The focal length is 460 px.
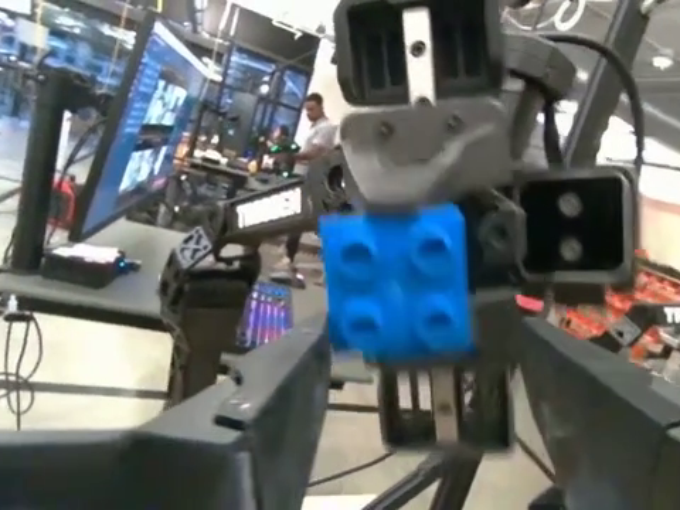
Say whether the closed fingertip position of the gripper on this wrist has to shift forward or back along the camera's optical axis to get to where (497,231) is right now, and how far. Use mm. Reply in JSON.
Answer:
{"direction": "forward", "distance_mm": 61}

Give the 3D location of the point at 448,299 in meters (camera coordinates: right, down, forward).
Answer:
(0.025, 0.010, 0.101)

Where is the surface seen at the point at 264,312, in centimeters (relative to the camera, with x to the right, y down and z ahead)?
(-19.1, 14.8, 120.7)

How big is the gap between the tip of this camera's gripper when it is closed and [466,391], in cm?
9.0

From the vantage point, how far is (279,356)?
0.268 feet

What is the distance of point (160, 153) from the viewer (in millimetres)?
1207

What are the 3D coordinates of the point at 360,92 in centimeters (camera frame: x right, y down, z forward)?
(0.8, -6.1, 17.3)

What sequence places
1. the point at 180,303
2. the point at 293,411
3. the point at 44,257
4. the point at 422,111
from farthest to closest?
the point at 44,257, the point at 180,303, the point at 422,111, the point at 293,411

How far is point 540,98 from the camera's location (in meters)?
0.24

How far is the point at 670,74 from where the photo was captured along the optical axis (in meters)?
3.77

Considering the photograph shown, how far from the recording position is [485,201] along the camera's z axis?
0.17 metres

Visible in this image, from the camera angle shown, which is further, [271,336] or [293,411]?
[271,336]

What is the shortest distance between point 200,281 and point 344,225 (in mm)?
395

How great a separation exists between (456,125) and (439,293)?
7.4 cm

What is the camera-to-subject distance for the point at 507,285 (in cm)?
17.0

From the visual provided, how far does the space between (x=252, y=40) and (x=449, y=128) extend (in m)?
4.80

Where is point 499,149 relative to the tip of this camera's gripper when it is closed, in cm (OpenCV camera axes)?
(3.2, -5.6, 4.4)

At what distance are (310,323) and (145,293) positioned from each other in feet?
3.25

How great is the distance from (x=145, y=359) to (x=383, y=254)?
8.937 feet

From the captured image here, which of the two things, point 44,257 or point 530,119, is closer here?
point 530,119

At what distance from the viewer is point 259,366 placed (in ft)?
0.26

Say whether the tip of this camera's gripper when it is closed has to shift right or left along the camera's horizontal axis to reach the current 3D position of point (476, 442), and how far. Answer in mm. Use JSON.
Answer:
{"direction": "right", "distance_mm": 34}

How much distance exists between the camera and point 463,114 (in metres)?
0.15

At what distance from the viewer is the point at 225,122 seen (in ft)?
13.27

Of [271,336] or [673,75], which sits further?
[673,75]

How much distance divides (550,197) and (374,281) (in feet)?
0.39

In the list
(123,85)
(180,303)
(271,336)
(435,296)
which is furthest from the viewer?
(271,336)
